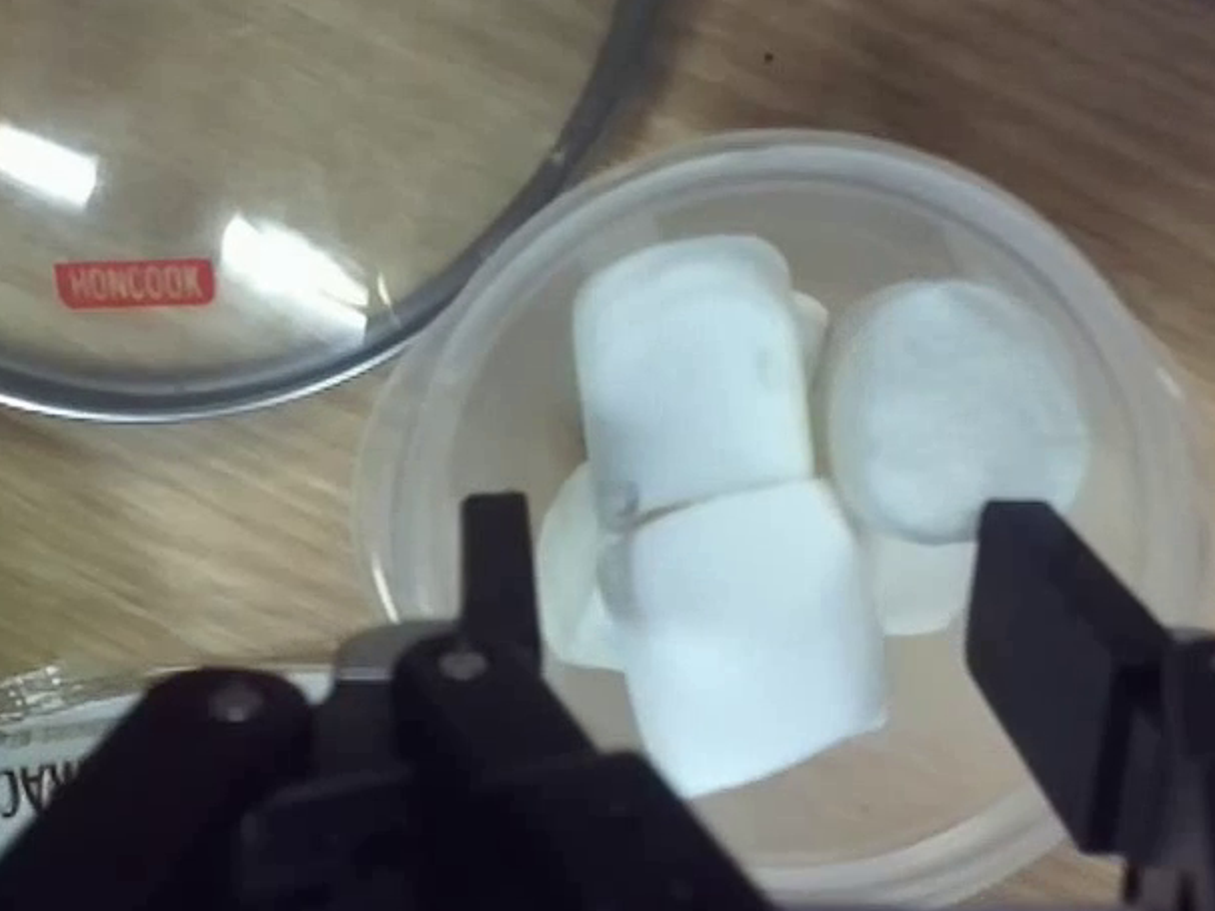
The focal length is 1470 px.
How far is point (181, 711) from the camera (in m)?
0.115
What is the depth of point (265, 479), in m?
0.243
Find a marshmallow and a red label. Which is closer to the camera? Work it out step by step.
Marshmallow: pixel (949, 397), depth ≈ 16.4 cm
Red label: pixel (95, 283), depth ≈ 22.3 cm
Compare the depths: 16.4 < 22.3
Answer: marshmallow
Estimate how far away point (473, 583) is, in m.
0.144
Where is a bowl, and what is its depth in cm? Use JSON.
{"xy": [815, 833], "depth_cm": 23.0}
